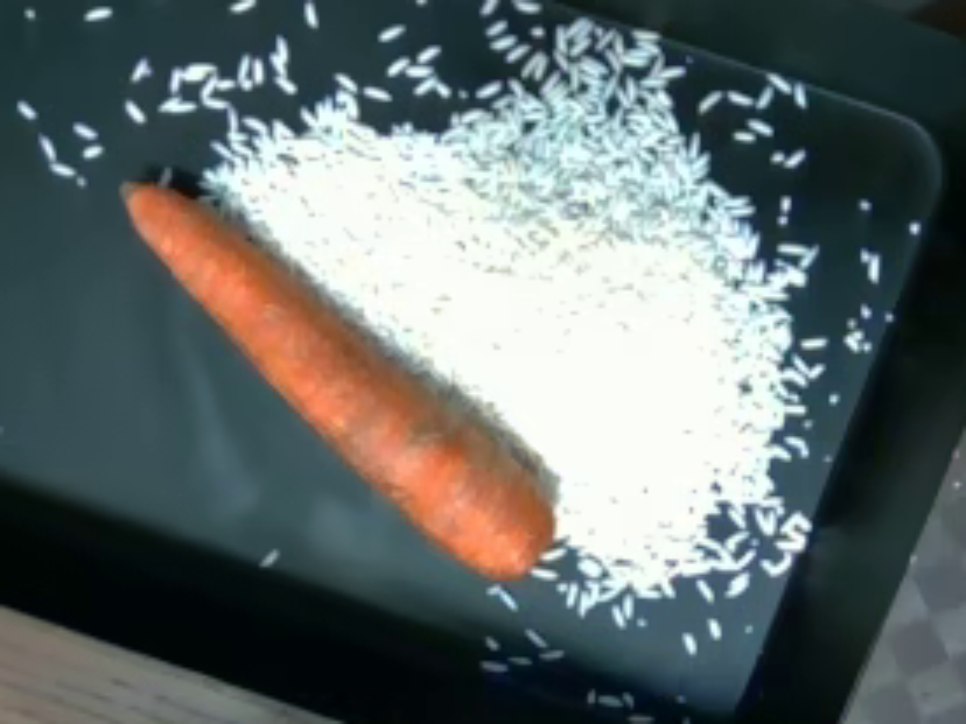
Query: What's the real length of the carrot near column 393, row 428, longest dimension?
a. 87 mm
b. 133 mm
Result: b
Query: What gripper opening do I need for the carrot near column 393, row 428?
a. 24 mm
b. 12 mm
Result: a
